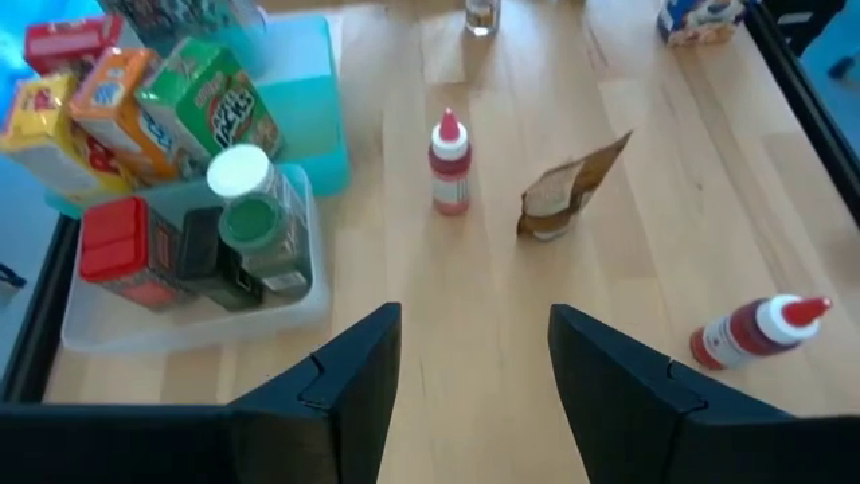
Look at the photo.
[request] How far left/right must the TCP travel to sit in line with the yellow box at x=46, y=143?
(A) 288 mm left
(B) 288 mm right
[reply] A
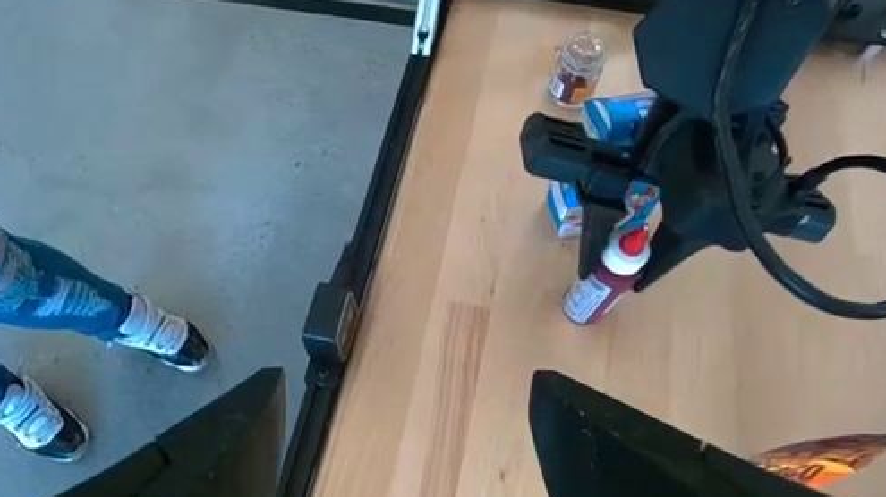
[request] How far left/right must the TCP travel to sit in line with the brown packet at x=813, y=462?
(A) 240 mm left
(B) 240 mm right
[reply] B
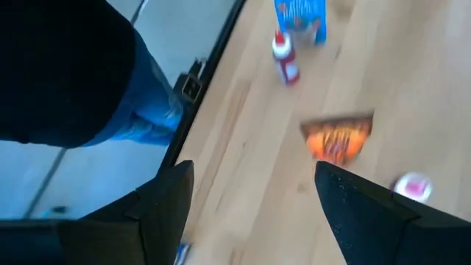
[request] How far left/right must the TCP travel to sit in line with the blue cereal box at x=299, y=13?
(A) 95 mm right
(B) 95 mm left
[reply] A
